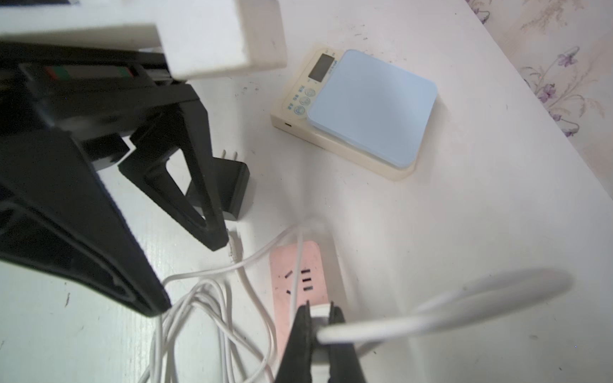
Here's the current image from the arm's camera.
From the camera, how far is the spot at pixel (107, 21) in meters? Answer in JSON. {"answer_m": 0.066}
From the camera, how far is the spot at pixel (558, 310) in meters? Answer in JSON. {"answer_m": 0.224}
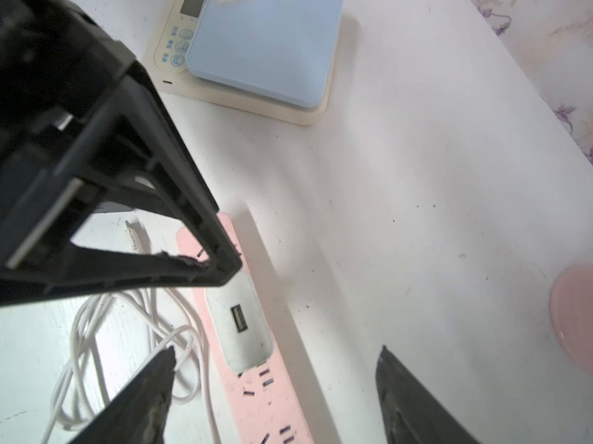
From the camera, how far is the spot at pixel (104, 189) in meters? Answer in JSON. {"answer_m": 0.067}
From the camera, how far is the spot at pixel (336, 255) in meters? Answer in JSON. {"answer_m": 0.242}
